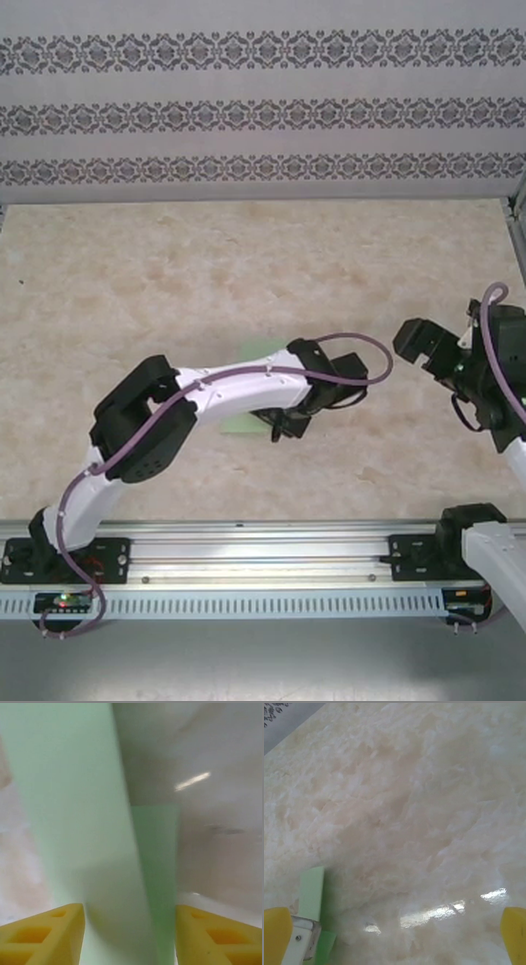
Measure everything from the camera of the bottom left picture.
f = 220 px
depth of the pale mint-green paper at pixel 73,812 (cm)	9.2
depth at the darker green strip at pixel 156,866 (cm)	10.3
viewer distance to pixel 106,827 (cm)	8.9
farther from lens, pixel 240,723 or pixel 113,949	pixel 113,949
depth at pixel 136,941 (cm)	9.6
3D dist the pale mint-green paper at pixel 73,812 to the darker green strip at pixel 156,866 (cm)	4.6
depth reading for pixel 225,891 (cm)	9.8
